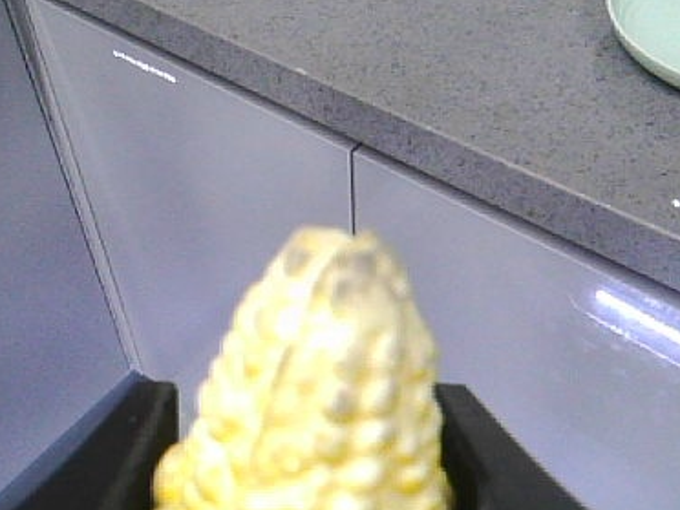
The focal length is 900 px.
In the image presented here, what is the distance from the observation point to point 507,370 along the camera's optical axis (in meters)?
0.716

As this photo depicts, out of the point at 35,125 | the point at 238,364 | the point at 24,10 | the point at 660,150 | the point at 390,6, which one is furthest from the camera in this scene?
the point at 35,125

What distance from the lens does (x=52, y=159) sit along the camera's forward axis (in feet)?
3.266

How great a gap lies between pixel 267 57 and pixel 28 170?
43.2 centimetres

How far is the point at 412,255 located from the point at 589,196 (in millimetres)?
178

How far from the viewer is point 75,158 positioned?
3.257ft

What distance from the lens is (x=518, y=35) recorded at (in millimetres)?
659

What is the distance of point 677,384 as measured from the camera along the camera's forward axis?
24.06 inches

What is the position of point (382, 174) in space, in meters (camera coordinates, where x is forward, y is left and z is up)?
(0.662, -0.032, 0.059)

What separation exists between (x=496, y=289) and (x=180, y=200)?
1.230 feet

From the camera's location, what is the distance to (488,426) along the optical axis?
0.347ft

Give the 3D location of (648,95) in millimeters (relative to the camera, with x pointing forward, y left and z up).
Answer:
(607, -203, 106)

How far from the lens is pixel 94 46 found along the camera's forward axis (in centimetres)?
82.0

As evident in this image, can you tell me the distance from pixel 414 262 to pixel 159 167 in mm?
313

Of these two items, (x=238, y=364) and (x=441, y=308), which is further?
(x=441, y=308)

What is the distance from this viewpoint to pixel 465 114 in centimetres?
60.2

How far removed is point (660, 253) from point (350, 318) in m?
0.490

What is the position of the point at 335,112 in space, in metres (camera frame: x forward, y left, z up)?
(0.647, 0.003, 0.103)

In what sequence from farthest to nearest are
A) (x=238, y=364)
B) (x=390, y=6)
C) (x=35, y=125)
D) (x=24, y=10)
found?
(x=35, y=125) → (x=24, y=10) → (x=390, y=6) → (x=238, y=364)

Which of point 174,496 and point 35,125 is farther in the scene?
point 35,125

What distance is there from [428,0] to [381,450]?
65.0 cm

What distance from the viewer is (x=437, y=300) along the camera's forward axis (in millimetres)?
715

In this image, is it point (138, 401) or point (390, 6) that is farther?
point (390, 6)
